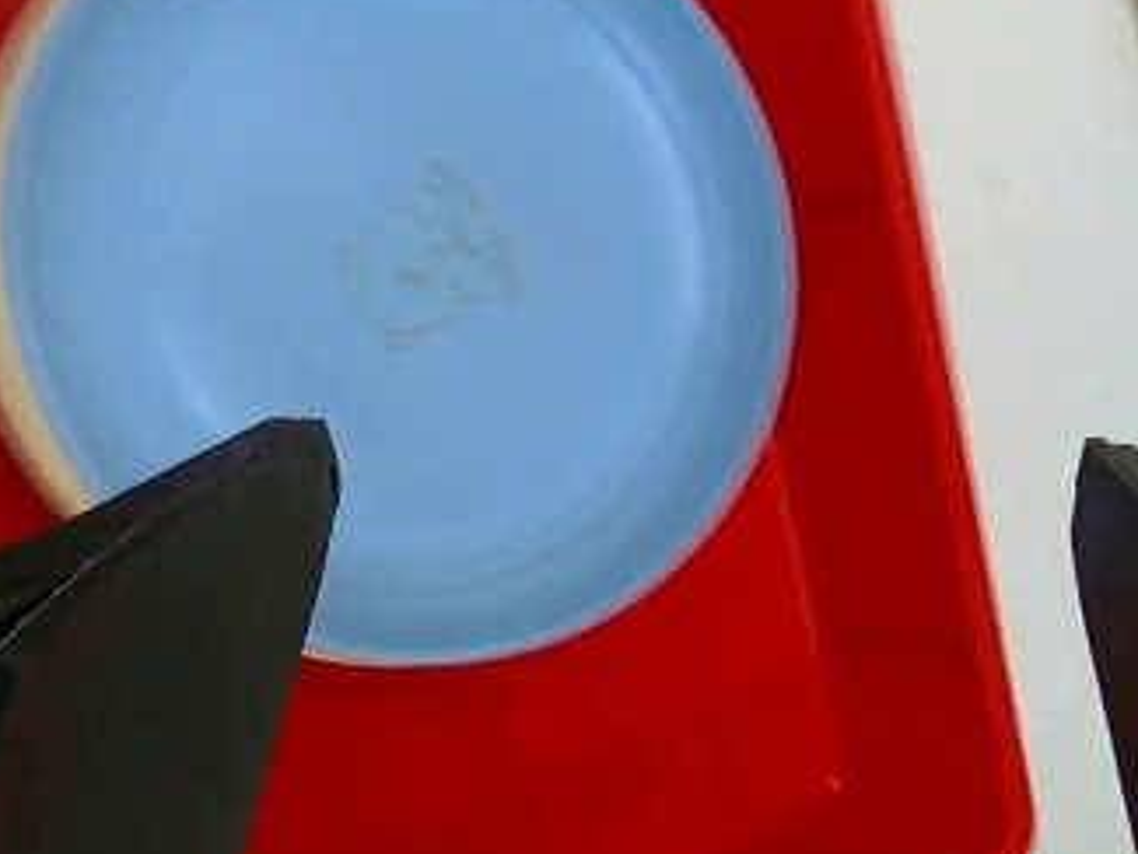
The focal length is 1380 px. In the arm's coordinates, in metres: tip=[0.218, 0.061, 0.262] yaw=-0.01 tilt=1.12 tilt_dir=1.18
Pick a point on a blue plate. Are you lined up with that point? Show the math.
Blue plate: at (365, 141)
Where the gripper would land, going straight down: (141, 448)
Offset right in the image ≈ 0.036 m
Offset up in the image ≈ 0.075 m
Image right, in the arm's axes = (cos(yaw), sin(yaw)) = (cos(-0.01), sin(-0.01)) = (1.000, -0.010)
Image up, in the arm's axes = (-sin(yaw), cos(yaw)) = (0.010, 1.000)
Move = offset right × image right + offset up × image up = 0.036 × (1.000, -0.010) + 0.075 × (0.010, 1.000) = (0.037, 0.075) m
Target = tip + move = (0.218, 0.061) + (0.037, 0.075) = (0.255, 0.136) m
Distance to move = √(0.037² + 0.075²) = 0.084 m
Lined up (within 0.02 m)? 0.084 ≥ 0.02, so no
